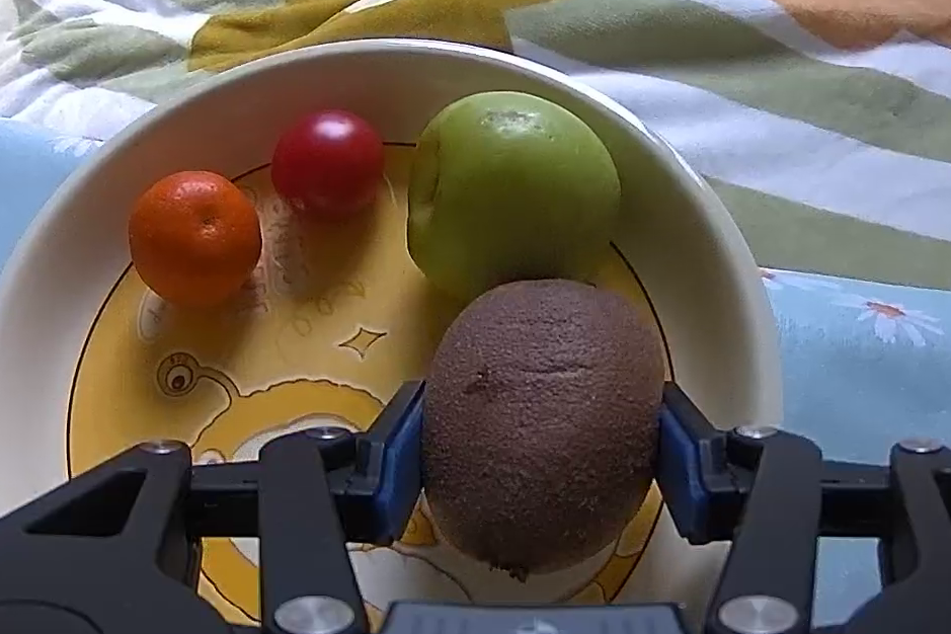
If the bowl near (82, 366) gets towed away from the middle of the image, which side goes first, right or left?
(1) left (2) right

1

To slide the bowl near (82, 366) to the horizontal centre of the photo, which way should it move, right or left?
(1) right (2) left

1

